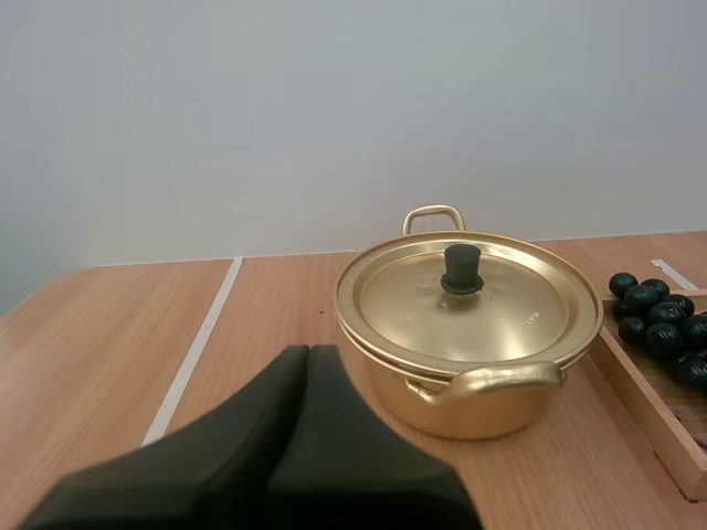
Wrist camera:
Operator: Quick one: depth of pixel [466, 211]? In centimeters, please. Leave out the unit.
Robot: 48.4
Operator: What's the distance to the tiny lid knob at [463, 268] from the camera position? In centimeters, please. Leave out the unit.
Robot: 27.3
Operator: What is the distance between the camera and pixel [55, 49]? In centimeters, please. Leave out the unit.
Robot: 39.3
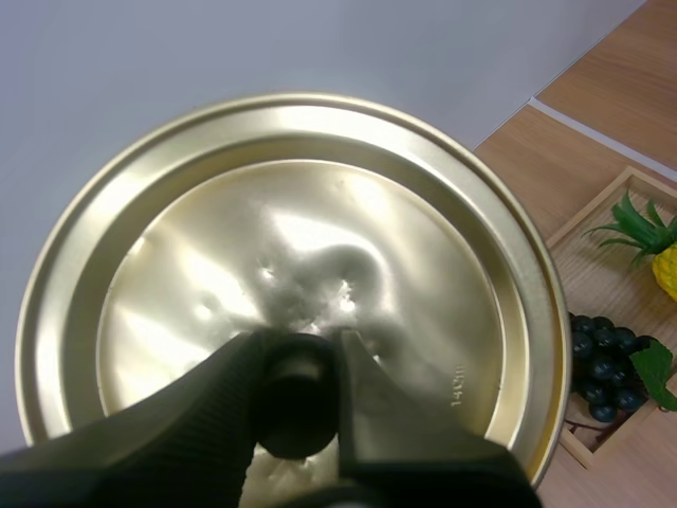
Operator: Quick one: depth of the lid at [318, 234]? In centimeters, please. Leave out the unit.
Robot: 15.6
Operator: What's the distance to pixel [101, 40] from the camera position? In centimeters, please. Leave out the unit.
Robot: 20.0
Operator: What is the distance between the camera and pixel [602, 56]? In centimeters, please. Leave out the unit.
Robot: 53.8
